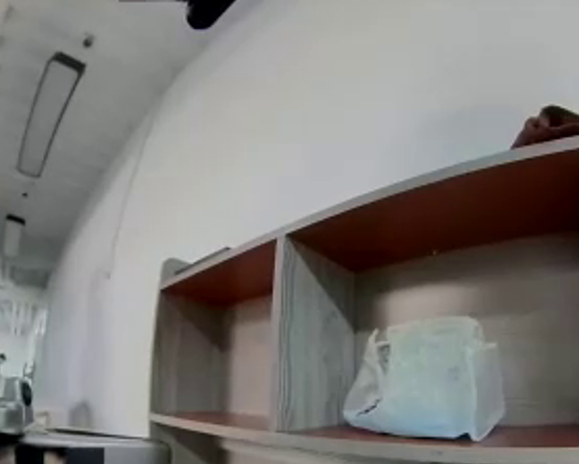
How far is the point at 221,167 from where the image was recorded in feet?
2.92

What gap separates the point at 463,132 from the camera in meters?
0.41

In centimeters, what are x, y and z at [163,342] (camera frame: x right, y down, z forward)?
(-22.4, 17.5, 52.8)

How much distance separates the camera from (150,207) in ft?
4.09

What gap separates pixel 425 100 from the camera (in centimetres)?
48.5

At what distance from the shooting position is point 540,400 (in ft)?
0.67

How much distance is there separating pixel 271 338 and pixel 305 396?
7.2cm

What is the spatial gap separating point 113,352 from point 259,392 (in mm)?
907

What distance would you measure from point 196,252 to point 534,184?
73.0 centimetres

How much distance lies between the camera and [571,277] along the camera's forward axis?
9.28 inches

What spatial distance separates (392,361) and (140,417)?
2.902 feet

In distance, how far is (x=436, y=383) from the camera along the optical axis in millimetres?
188

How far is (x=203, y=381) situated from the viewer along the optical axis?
54.4 cm

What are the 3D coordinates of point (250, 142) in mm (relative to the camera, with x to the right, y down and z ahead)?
(-96, -219, 826)

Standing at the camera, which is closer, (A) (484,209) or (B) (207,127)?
(A) (484,209)

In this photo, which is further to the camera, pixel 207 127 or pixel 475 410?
pixel 207 127

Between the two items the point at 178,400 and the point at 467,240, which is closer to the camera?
the point at 467,240

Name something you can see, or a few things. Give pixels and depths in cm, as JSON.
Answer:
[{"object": "pack", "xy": [428, 381], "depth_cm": 19.4}]
